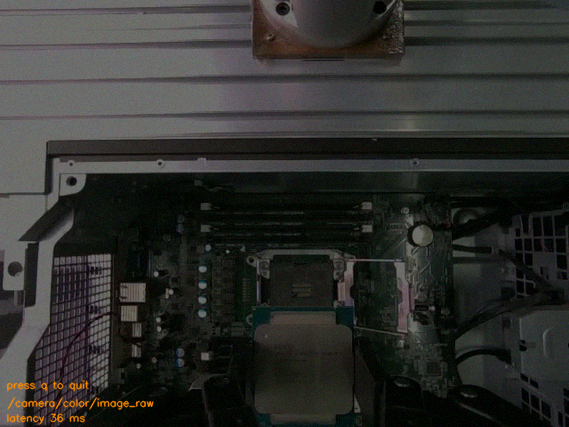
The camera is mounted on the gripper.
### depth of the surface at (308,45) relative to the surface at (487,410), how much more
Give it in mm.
Depth difference is 261 mm.

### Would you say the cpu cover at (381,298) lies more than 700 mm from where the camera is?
No

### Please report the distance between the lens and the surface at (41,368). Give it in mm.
It's roughly 212 mm from the lens.

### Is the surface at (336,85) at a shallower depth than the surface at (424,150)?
No

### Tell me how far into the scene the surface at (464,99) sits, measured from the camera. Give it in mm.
360 mm from the camera.

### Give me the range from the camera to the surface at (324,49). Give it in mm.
Its depth is about 360 mm.

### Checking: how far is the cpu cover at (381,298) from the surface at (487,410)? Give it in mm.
Close to 237 mm.

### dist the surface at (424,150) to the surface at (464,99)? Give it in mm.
Roughly 222 mm.

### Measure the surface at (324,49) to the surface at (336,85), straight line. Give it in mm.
Around 38 mm.

